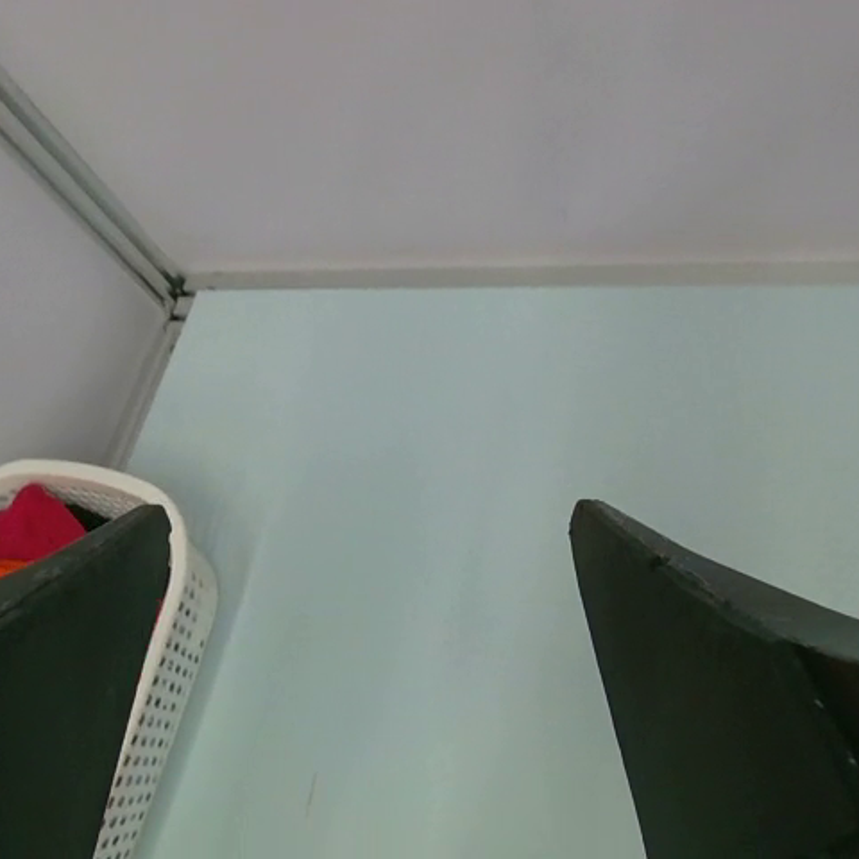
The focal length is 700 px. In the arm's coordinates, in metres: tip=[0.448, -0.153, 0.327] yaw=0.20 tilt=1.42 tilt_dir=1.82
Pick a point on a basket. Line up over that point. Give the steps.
Basket: pixel (110, 493)
Going straight down, the gripper lands at: (541, 719)
Offset right in the image ≈ -0.276 m
Offset up in the image ≈ 0.155 m
Image right, in the arm's axes = (cos(yaw), sin(yaw)) = (cos(0.20), sin(0.20)) = (0.980, 0.199)
Image up, in the arm's axes = (-sin(yaw), cos(yaw)) = (-0.199, 0.980)
Move = offset right * image right + offset up * image up = -0.276 * (0.980, 0.199) + 0.155 * (-0.199, 0.980) = (-0.301, 0.097) m
New position = tip + move = (0.448, -0.153) + (-0.301, 0.097) = (0.147, -0.056) m
Length of the move = sqrt((-0.301)^2 + 0.097^2) = 0.316 m
Lined up before the move (within 0.02 m)? 0.316 >= 0.02, so no
